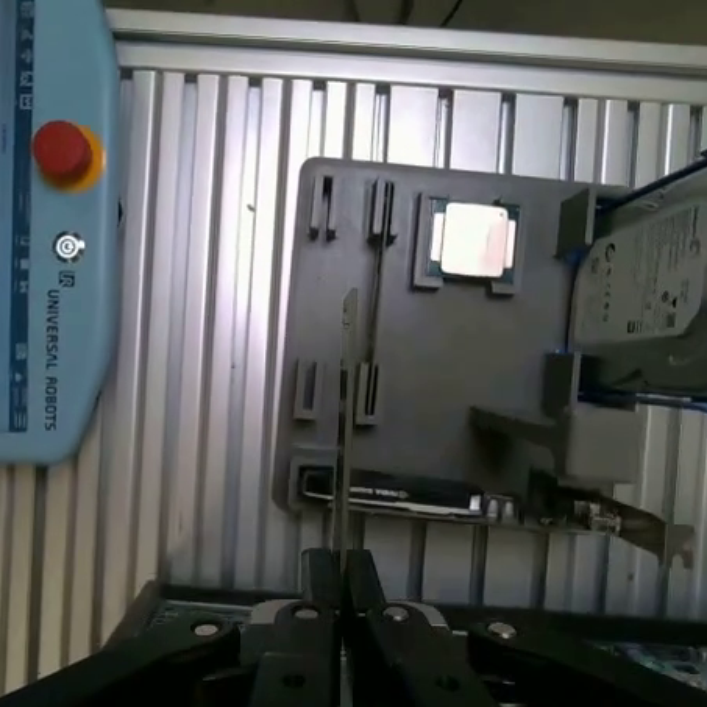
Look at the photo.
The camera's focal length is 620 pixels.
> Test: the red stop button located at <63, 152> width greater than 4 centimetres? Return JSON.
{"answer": false}
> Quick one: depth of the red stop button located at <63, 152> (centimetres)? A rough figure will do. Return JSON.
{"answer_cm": 32}
